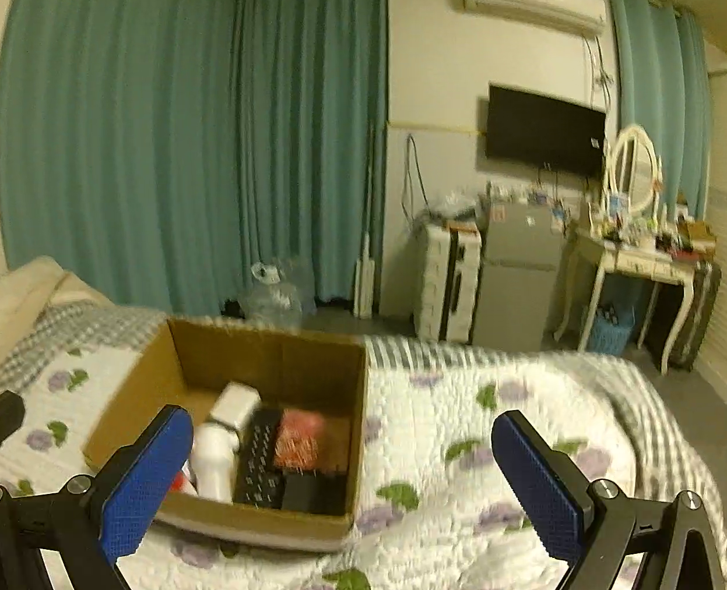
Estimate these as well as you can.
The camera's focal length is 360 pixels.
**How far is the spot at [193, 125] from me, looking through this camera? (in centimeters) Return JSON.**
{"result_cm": 155.1}

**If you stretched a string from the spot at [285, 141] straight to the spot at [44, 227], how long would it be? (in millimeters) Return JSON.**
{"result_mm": 1535}

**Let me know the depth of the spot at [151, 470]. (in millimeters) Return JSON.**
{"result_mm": 73}

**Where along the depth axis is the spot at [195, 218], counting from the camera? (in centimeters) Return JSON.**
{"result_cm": 170.2}

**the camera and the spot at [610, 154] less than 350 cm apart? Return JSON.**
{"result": true}

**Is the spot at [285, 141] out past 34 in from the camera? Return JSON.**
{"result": true}

